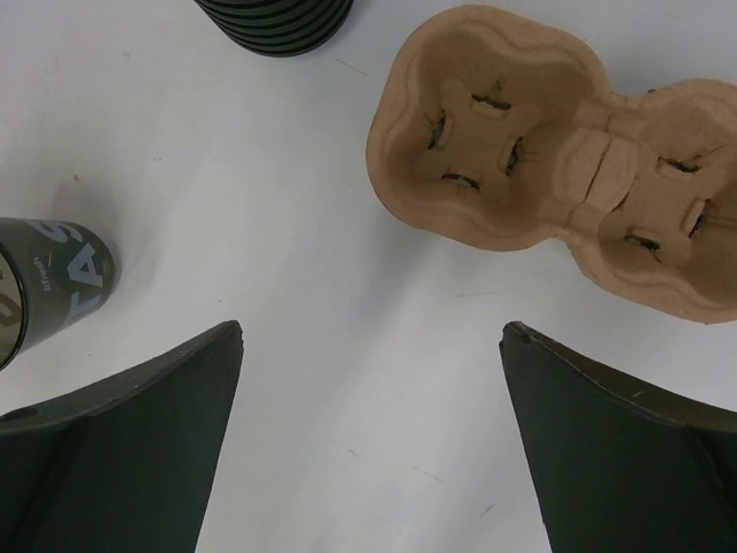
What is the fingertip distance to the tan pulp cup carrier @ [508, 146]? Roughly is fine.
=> Approximately 6 inches.
